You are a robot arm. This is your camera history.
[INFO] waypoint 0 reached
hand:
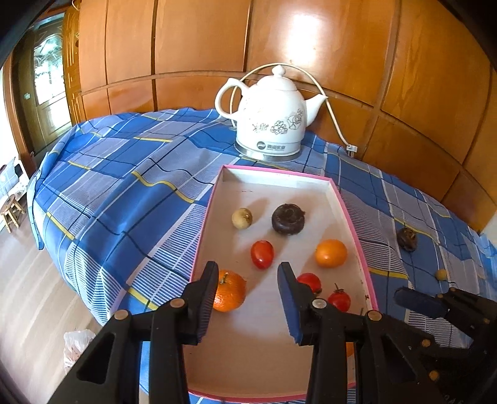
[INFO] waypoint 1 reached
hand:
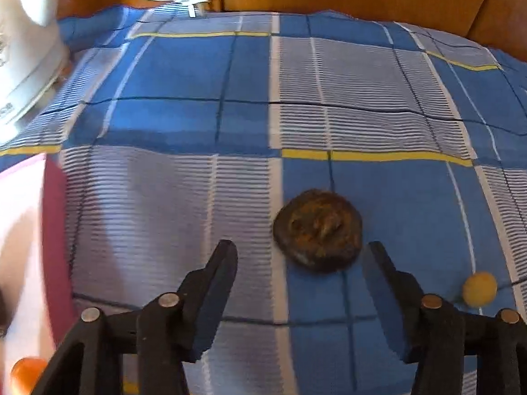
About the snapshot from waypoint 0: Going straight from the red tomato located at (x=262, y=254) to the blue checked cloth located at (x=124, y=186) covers 25.0 cm.
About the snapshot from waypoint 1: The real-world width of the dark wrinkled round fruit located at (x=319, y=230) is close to 4.7 cm.
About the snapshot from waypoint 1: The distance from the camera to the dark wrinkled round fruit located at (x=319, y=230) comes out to 13.9 cm.
